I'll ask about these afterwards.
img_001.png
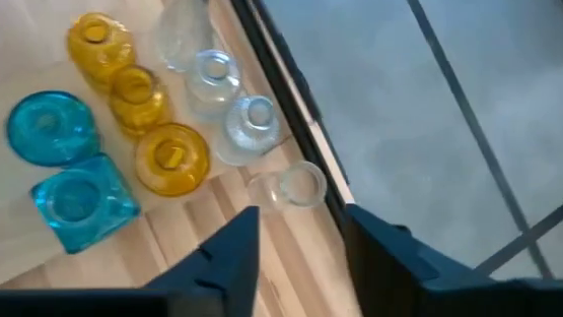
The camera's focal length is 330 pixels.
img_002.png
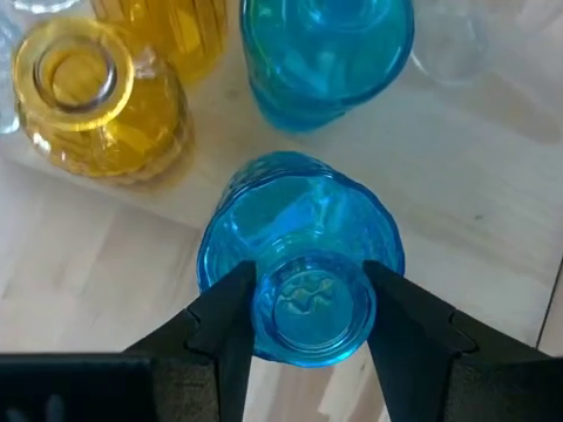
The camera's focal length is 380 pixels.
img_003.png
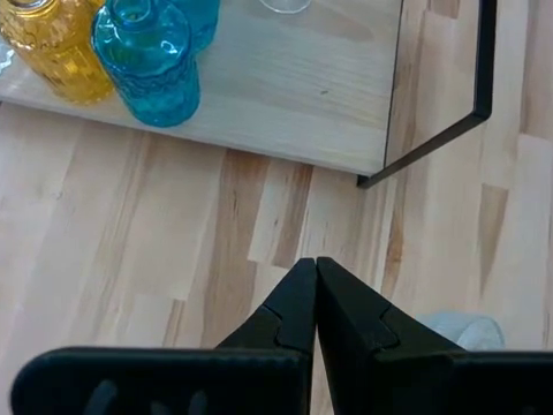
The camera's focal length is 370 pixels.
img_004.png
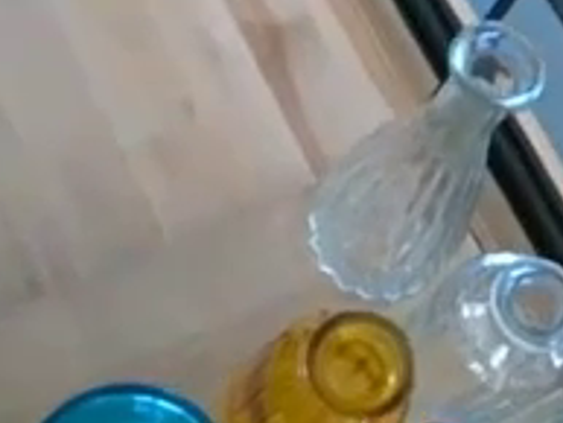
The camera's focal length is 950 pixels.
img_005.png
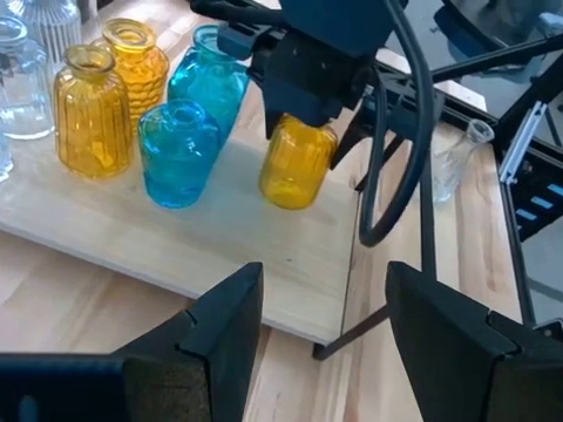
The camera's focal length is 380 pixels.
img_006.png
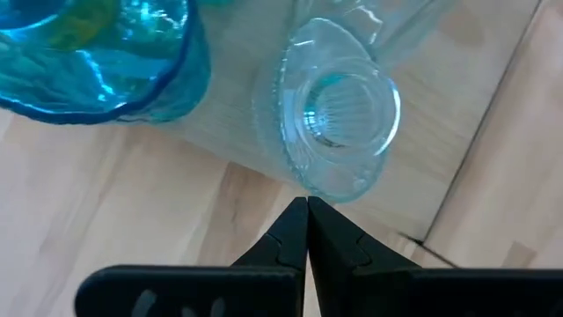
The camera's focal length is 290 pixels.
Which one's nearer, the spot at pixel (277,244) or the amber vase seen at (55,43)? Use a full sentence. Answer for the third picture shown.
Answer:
The spot at pixel (277,244) and the amber vase seen at (55,43) differ in depth, and the closer of them is the amber vase seen at (55,43).
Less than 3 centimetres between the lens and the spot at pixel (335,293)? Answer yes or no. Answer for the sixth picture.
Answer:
no
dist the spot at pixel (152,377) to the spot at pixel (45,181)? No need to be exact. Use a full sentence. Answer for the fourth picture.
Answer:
In the real scene, the spot at pixel (152,377) and the spot at pixel (45,181) are separated by 13 centimetres, point to point.
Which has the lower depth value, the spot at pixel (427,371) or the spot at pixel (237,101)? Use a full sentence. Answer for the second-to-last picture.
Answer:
For the spot at pixel (427,371) versus the spot at pixel (237,101), closer to the camera is the spot at pixel (427,371).
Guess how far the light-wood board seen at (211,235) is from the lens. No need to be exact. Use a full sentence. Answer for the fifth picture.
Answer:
The camera is separated from the light-wood board seen at (211,235) by 37 centimetres.
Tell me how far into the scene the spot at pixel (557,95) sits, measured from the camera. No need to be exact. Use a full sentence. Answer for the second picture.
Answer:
The estimated depth of the spot at pixel (557,95) from the camera is 25 centimetres.
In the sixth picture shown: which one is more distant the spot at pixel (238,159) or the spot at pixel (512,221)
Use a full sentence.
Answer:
Of the two, the spot at pixel (238,159) and the spot at pixel (512,221), the farther is the spot at pixel (512,221).
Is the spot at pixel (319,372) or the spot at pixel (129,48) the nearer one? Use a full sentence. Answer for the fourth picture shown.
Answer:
Of the spot at pixel (319,372) and the spot at pixel (129,48), the shallower in depth is the spot at pixel (319,372).
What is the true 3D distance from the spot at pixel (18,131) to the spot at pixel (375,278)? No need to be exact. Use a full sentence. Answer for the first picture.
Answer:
Measured in 3D, the distance from the spot at pixel (18,131) to the spot at pixel (375,278) is 31 centimetres.
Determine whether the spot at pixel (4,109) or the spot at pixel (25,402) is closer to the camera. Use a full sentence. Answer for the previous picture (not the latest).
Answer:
Weighing the spot at pixel (4,109) against the spot at pixel (25,402) for camera distance, the nearer is the spot at pixel (25,402).
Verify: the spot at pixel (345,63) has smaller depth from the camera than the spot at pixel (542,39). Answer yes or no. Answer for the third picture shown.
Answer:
yes
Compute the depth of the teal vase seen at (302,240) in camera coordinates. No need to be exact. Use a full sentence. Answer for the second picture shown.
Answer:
The distance from the camera to the teal vase seen at (302,240) is 10 centimetres.
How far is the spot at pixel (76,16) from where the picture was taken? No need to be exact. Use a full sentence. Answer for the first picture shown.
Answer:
Seen from the camera, the spot at pixel (76,16) lies at a depth of 42 centimetres.
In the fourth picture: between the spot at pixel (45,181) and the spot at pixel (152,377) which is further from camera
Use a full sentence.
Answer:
Seen from the camera, of the spot at pixel (45,181) and the spot at pixel (152,377) the further one is the spot at pixel (45,181).
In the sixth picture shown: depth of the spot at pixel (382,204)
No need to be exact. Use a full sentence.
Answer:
The camera is separated from the spot at pixel (382,204) by 19 centimetres.
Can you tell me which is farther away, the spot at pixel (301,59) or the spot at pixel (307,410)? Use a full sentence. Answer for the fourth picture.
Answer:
Of the spot at pixel (301,59) and the spot at pixel (307,410), the one farther from the camera is the spot at pixel (301,59).
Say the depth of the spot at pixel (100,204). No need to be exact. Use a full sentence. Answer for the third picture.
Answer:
From where the picture was taken, the spot at pixel (100,204) is about 34 centimetres away.
